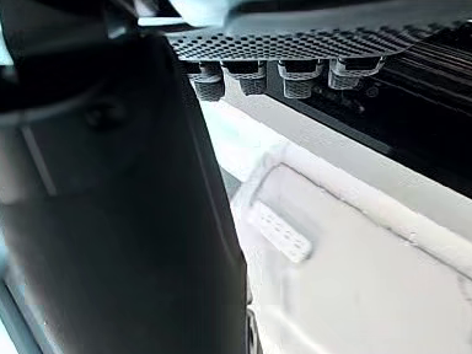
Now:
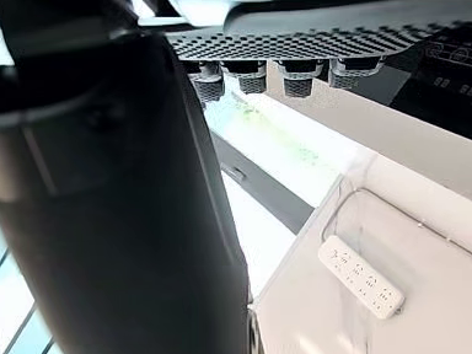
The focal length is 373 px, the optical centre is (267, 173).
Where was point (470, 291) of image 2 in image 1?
[357, 236]
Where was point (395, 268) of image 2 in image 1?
[305, 224]
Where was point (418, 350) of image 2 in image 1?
[322, 283]
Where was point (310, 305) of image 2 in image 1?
hidden
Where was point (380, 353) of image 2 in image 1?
[294, 289]
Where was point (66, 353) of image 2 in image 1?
on the gripper
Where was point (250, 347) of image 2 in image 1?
on the gripper
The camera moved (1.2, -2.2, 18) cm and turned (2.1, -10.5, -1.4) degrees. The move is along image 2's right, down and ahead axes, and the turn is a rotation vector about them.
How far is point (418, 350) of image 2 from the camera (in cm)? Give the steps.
In image 1: (322, 283)
Lens distortion: small
Corrected for the turn = (322, 283) rotated by (-2.1, 10.5, 1.4) degrees = (393, 306)
Parallax in y = 306 − 350 = -44 px
Pixels from centre = 306 − 173 = 133 px
Depth = (focal length × move down − pixels from centre × move ahead) ÷ parallax = (373 × (-2.2) − 133 × 18) ÷ (-44) = (-820.6 − 2394) ÷ (-44) = -3214.6 ÷ (-44) = 73.1 cm
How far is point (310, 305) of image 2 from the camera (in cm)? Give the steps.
In image 1: hidden, so can't triangulate
Depth by eye ≈ 90.1 cm
